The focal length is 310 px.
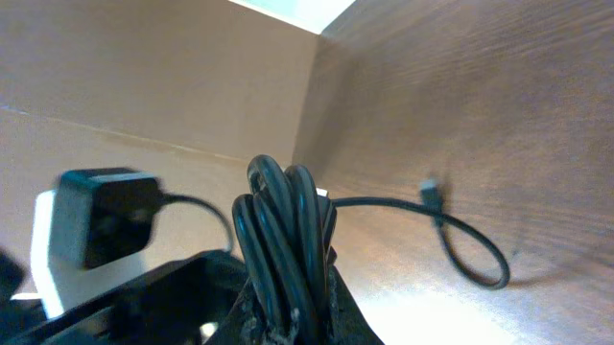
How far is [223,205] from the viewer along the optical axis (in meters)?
0.858

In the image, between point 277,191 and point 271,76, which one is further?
point 271,76

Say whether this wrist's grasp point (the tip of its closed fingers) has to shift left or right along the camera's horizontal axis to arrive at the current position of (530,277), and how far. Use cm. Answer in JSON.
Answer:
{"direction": "right", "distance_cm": 17.4}

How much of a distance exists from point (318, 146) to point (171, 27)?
1.585 feet

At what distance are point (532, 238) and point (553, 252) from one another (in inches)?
0.69

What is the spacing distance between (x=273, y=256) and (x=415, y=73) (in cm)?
42.0

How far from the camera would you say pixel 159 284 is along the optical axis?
172 millimetres

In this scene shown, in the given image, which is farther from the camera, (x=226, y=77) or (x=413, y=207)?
(x=226, y=77)

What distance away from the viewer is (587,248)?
20.8 cm

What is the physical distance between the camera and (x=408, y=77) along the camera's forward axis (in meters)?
0.445

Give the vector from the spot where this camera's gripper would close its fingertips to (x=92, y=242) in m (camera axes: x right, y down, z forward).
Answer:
(-0.102, 0.000, 0.053)

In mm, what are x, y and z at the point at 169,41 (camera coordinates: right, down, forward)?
(-342, -328, 784)

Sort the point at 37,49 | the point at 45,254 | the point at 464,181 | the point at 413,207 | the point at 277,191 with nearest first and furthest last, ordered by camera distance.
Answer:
the point at 277,191 → the point at 45,254 → the point at 464,181 → the point at 413,207 → the point at 37,49

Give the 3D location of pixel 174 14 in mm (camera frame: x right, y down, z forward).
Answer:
(-330, -396, 781)

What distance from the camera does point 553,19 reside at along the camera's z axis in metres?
0.261

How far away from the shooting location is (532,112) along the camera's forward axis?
26.2 cm

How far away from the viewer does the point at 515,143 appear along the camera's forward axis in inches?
10.65

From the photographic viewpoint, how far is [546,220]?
0.770 ft

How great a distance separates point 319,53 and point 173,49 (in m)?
0.388

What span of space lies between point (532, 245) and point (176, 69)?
0.818m

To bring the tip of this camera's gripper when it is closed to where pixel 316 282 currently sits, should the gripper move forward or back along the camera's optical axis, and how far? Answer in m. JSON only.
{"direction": "back", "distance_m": 0.020}

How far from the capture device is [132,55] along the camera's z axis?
76.1 centimetres

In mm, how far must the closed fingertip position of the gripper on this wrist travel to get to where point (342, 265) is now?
436

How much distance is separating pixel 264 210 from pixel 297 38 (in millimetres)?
904

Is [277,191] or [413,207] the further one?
[413,207]

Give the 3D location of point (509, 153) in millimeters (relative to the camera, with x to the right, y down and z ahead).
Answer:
(182, -15, 274)

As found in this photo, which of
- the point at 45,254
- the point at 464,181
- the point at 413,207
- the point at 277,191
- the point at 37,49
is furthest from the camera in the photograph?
the point at 37,49
